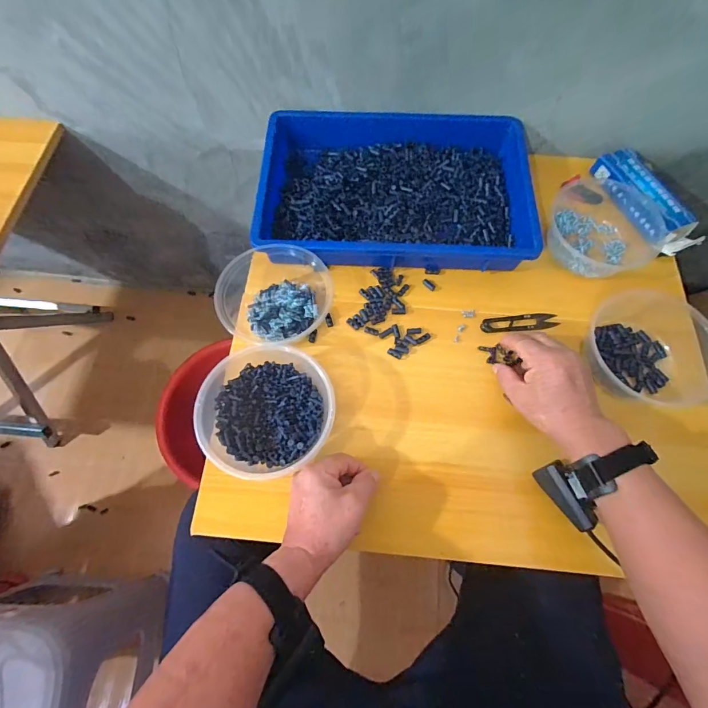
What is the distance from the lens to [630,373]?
1.543ft

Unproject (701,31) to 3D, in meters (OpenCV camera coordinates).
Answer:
(0.410, -0.380, 0.455)

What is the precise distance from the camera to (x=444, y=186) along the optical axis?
1.858 ft

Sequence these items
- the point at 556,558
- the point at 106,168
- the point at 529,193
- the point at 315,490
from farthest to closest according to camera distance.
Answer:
the point at 106,168
the point at 529,193
the point at 556,558
the point at 315,490

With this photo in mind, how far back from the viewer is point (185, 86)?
1.910ft

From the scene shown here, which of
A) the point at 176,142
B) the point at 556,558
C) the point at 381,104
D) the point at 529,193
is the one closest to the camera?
the point at 556,558

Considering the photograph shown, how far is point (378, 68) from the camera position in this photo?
0.530 meters

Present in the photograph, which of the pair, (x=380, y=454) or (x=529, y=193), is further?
(x=529, y=193)

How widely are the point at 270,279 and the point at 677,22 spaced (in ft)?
1.873

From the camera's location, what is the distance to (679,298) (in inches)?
19.77

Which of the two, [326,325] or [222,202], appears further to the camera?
[222,202]

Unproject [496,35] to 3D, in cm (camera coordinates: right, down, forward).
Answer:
(17.4, -39.0, 47.3)

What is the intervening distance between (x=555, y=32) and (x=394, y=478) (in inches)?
22.35

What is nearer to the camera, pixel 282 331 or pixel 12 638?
pixel 282 331

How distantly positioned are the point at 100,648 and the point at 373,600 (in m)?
0.506

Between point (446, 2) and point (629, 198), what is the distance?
35.5 centimetres

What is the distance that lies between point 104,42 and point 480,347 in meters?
0.661

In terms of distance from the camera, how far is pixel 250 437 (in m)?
0.434

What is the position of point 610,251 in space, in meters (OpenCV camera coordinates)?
(0.358, -0.142, 0.539)

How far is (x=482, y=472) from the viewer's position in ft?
1.482

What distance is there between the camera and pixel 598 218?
56.2 centimetres

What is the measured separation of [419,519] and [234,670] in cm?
22.7

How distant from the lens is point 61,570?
857 millimetres
